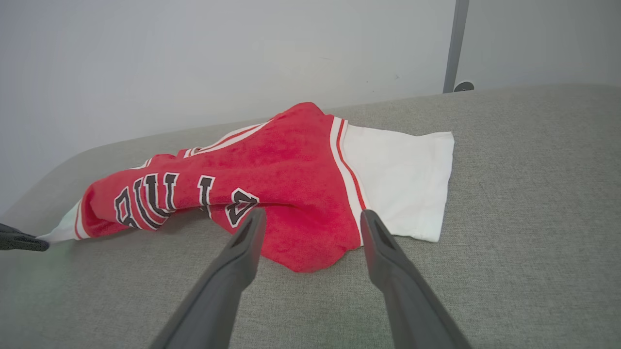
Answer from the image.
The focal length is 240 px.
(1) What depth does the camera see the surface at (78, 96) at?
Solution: About 657 mm from the camera.
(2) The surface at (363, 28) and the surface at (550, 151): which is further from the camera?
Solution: The surface at (363, 28) is further.
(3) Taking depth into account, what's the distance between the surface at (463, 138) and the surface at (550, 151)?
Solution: Around 78 mm.
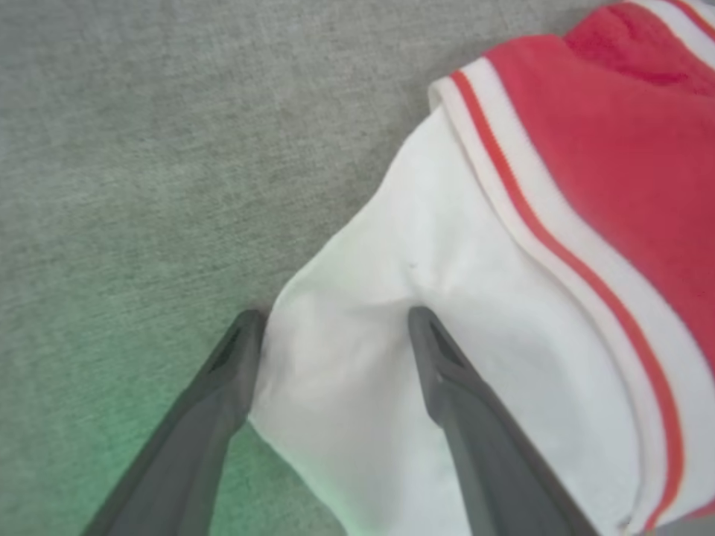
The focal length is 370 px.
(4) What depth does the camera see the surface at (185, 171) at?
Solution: About 94 mm from the camera.
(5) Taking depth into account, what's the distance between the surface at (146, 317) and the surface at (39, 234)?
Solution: Around 32 mm.
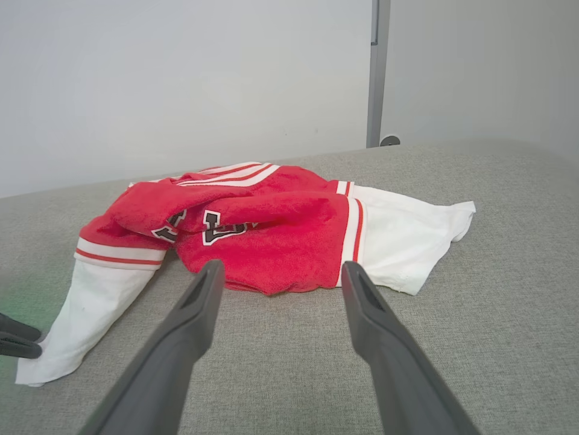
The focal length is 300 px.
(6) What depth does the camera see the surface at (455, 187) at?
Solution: About 329 mm from the camera.
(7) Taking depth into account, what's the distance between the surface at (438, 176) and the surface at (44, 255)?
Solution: Around 455 mm.
